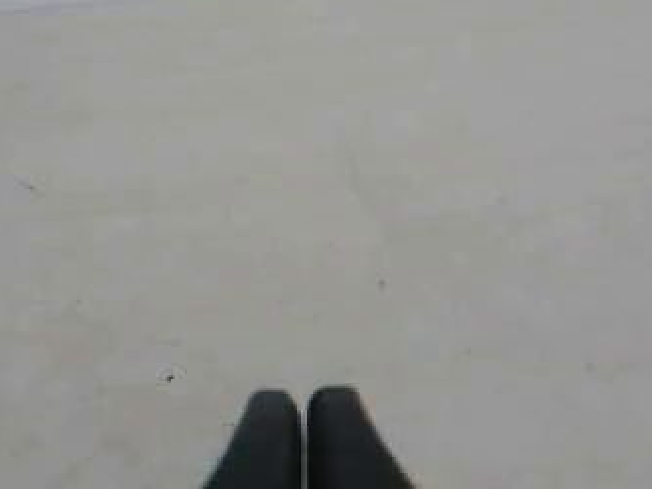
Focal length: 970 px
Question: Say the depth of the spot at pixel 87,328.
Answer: Roughly 398 millimetres.

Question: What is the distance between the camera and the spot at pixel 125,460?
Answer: Roughly 344 millimetres.

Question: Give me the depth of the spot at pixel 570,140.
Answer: Roughly 500 millimetres.

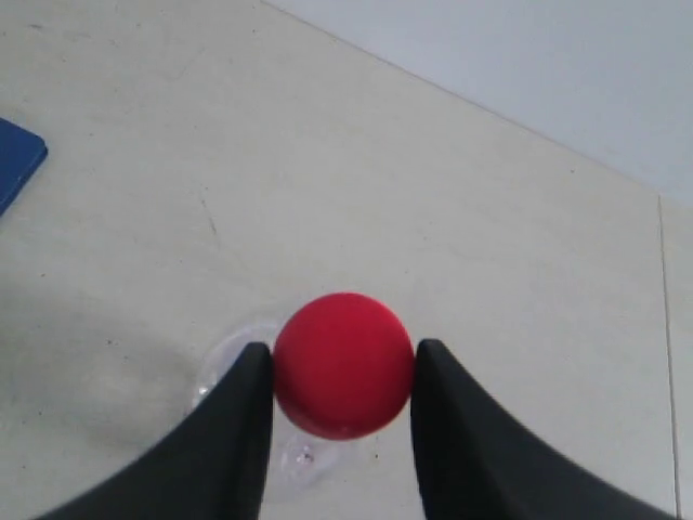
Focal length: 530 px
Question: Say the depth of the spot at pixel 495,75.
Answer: Roughly 484 millimetres.

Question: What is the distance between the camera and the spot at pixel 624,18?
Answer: Roughly 407 millimetres.

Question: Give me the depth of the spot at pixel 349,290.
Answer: Roughly 395 millimetres.

